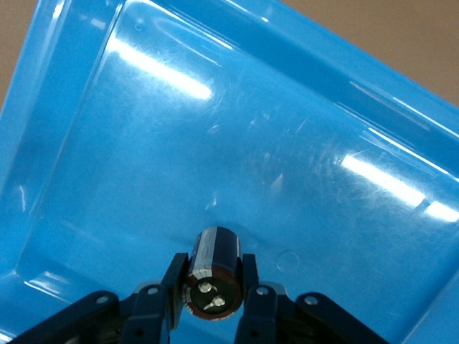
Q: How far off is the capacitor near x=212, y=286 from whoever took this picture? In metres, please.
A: 0.126 m.
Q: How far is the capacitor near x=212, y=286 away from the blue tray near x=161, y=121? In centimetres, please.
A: 10.5 cm.
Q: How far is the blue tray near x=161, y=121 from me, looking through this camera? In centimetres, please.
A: 17.7 cm.
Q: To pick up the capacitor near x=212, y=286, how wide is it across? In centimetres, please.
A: 2.5 cm.
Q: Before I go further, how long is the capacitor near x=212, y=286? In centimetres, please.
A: 4.7 cm.
